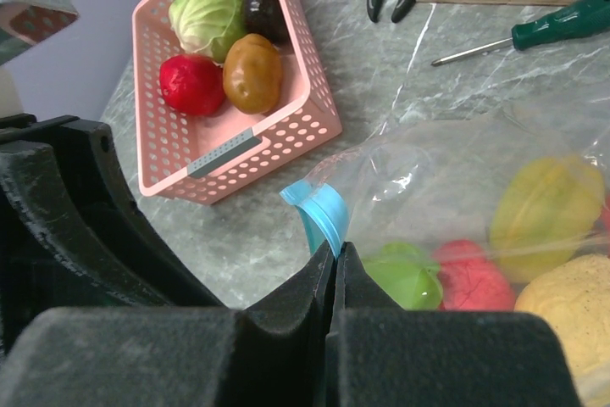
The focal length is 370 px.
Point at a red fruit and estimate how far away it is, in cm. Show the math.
Position in the image: (189, 75)
Edge pixels: (192, 55), (192, 114)
Apparent size = 114 - 55 = 59 px
Real size: about 6.8 cm
Depth = focal length * real size / apparent size = 370 * 6.8 / 59 = 42.6 cm
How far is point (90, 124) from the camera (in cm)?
15.8
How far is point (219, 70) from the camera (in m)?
0.442
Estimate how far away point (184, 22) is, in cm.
42.5
